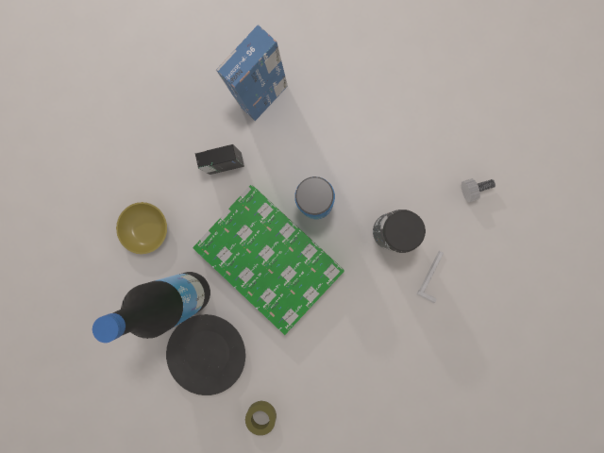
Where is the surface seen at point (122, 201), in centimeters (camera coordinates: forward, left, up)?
(78.8, 33.1, 4.6)

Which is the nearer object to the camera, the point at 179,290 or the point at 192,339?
the point at 179,290

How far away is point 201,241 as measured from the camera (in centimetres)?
74.5

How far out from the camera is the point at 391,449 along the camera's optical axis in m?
0.76

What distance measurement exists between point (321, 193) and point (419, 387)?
0.40m

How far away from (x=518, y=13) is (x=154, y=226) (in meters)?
0.75

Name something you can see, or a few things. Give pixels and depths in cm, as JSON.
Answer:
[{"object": "bowl", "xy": [142, 227], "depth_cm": 78.1}, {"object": "bolt", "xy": [474, 189], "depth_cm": 71.9}, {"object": "box", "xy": [219, 159], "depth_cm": 70.4}, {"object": "plate", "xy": [206, 355], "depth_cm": 77.1}]

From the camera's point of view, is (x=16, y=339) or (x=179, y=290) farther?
(x=16, y=339)

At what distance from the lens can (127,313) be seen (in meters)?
0.51

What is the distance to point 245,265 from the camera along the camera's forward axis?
2.429ft

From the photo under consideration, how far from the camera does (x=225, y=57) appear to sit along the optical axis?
783 millimetres

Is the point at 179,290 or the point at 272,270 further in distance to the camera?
the point at 272,270

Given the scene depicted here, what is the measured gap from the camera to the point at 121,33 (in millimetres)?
794

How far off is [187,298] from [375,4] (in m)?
0.60

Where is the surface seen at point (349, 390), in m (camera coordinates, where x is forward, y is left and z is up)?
(0.760, -0.085, -0.290)

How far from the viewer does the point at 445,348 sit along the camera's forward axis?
753mm

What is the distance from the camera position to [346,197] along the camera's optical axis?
30.18 inches

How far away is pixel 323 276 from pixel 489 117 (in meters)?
0.41
